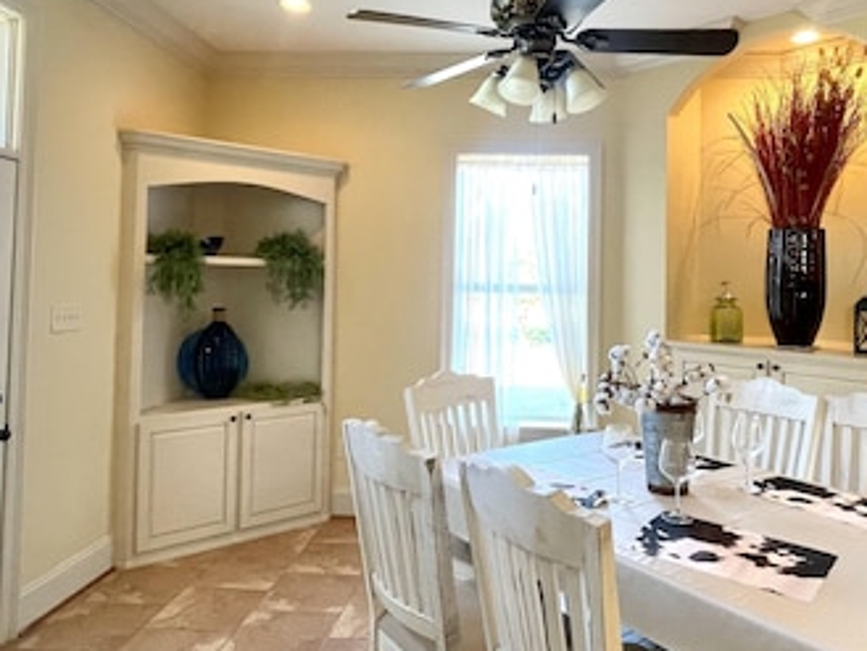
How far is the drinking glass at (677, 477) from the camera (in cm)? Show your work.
Endpoints: (674, 440), (676, 524)
Real span ≈ 23.7 cm
Span in pixels = √((676 - 674)² + (524 - 440)²) = 84 px
Focal length ≈ 700 px
Distance from the camera = focal length · real span / span in pixels = 700 · 23.7 / 84 = 197.5 cm
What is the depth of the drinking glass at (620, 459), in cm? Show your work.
Endpoints: (614, 422), (618, 502)
Real span ≈ 27.2 cm
Span in pixels = √((618 - 614)² + (502 - 422)²) = 80 px
Distance from the camera = focal length · real span / span in pixels = 700 · 27.2 / 80 = 238.0 cm
